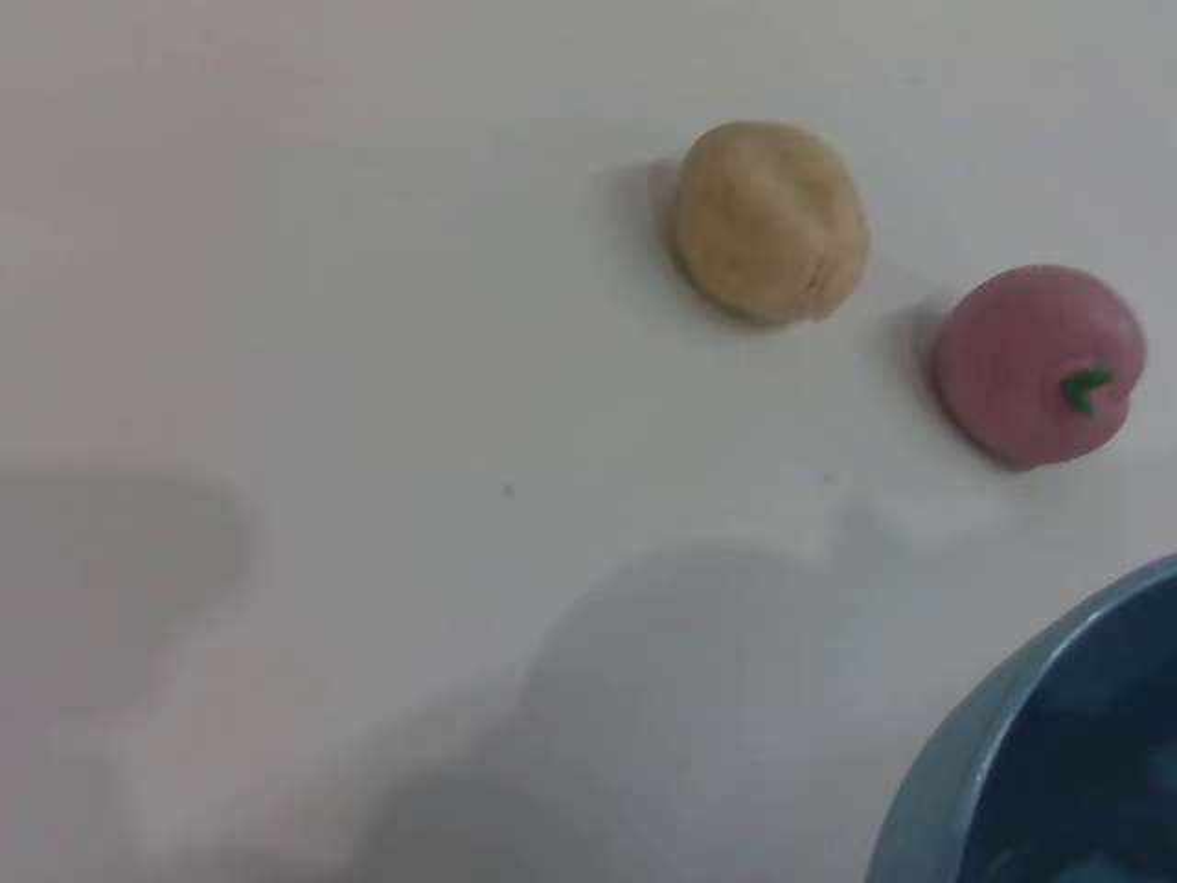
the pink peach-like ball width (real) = 6.5 cm
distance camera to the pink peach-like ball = 36.2 cm
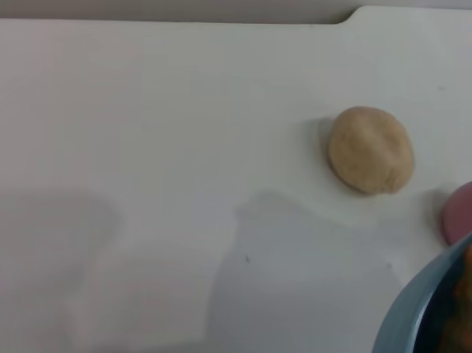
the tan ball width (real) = 5.7 cm
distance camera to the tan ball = 34.2 cm
